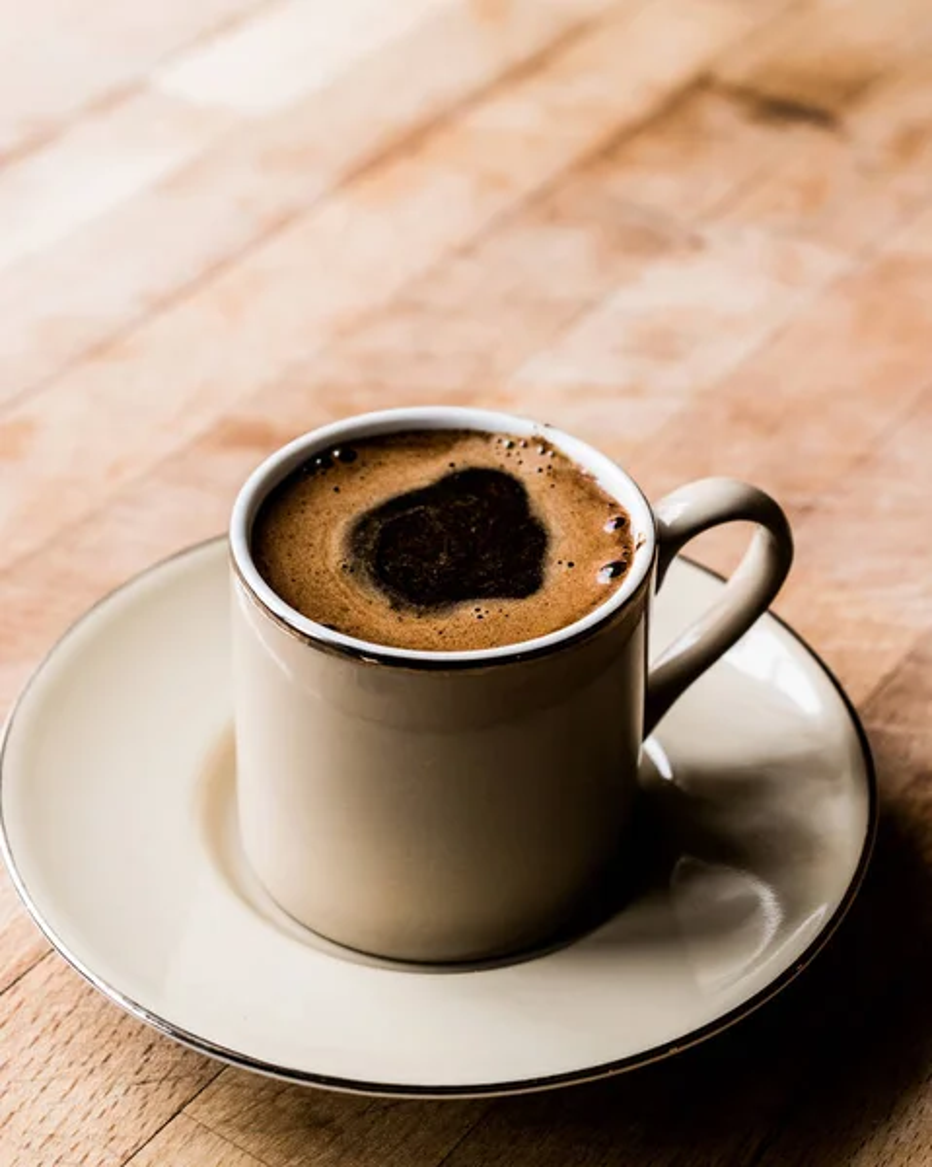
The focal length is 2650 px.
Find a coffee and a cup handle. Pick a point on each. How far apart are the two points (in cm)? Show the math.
Coffee: pixel (442, 539), depth ≈ 37.7 cm
Cup handle: pixel (738, 588), depth ≈ 39.3 cm
Difference across the image ≈ 4.4 cm
Depth difference = 39.3 - 37.7 = 1.6 cm
Straight-line distance = √(difference across the image² + depth difference²) = √(4.4² + 1.6²) = 4.7 cm
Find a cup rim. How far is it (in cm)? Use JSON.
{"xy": [436, 421], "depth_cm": 39.8}
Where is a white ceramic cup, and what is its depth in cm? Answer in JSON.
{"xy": [464, 730], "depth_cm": 35.2}
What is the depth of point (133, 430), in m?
0.500
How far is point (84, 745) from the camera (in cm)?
39.7
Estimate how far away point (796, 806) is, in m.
0.392
